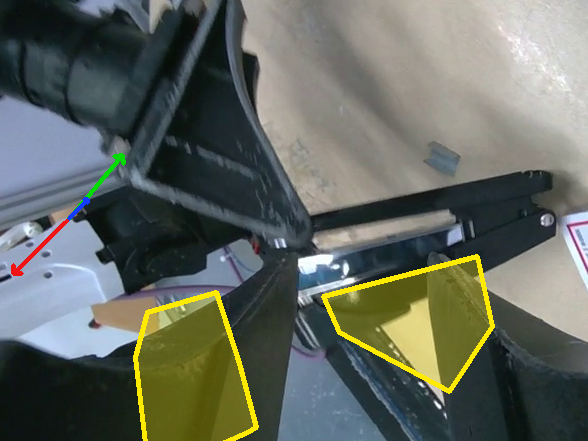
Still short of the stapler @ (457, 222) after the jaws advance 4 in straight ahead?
no
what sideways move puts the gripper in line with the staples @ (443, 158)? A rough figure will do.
right by 2 in
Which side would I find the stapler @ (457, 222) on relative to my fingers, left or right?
right
